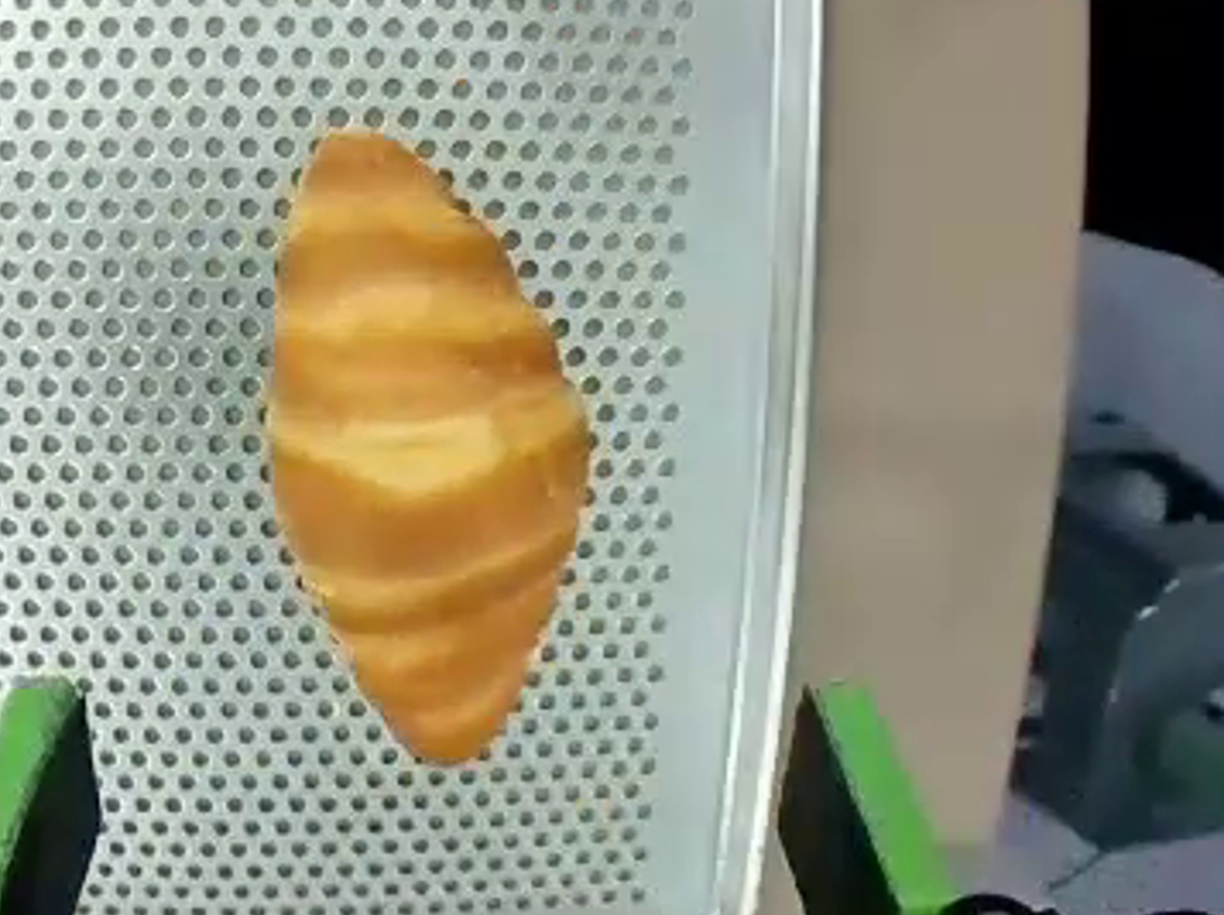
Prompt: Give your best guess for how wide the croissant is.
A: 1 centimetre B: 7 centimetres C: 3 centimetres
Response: B

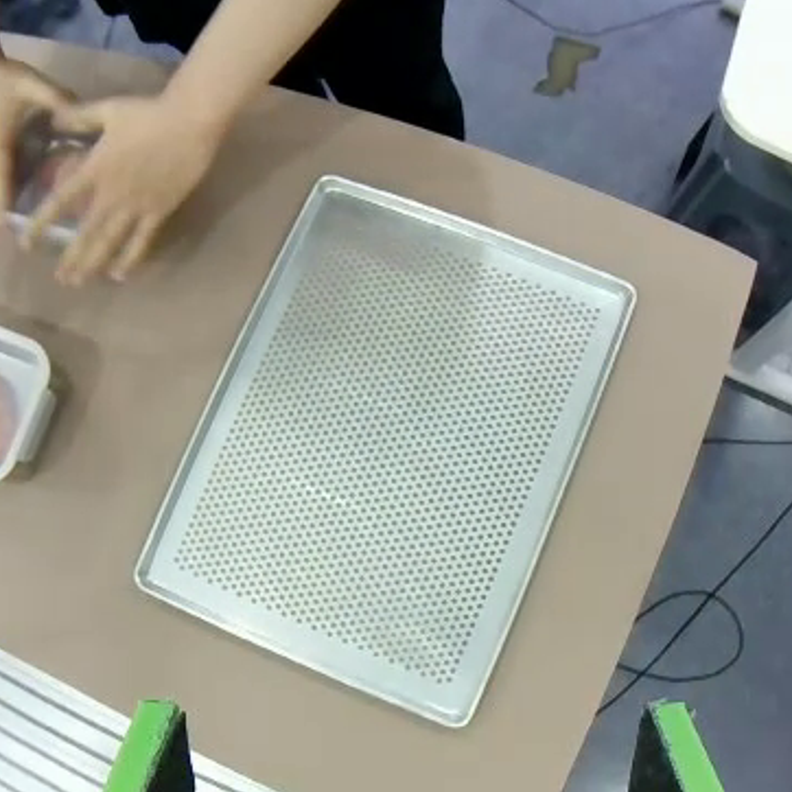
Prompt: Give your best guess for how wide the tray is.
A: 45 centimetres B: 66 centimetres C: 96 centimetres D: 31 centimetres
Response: D

